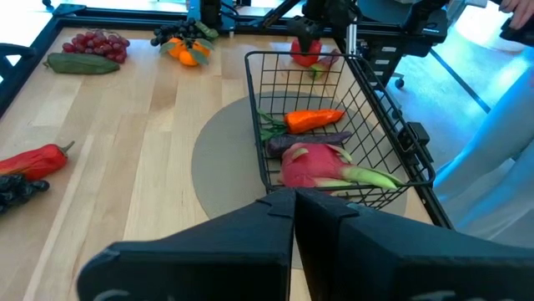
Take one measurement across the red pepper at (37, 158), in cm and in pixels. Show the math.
True size ≈ 4.1 cm
Edges: (34, 149), (43, 176)
Apparent size = sqrt((43 - 34)^2 + (176 - 149)^2) = 28 px
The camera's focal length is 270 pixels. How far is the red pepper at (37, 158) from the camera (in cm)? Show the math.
Depth = focal length * true size / apparent size = 270 * 4.1 / 28 = 39.5 cm
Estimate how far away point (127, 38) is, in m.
0.65
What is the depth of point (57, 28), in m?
0.63
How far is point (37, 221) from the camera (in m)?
0.36
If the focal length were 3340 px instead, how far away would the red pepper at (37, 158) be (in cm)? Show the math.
Depth = focal length * true size / apparent size = 3340 * 4.1 / 28 = 489.1 cm
